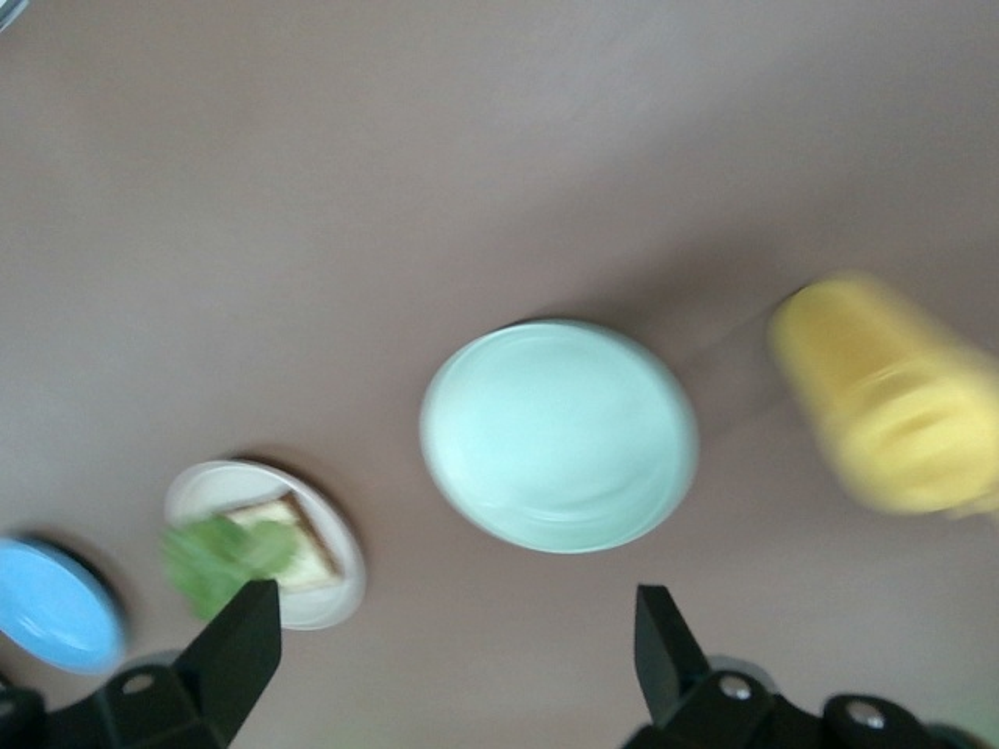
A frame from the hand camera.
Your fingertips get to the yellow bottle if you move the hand eighteen centimetres to the right, four centimetres up and nine centimetres forward.
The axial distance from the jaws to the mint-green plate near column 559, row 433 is thirty-one centimetres.
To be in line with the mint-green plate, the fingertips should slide six centimetres to the right.
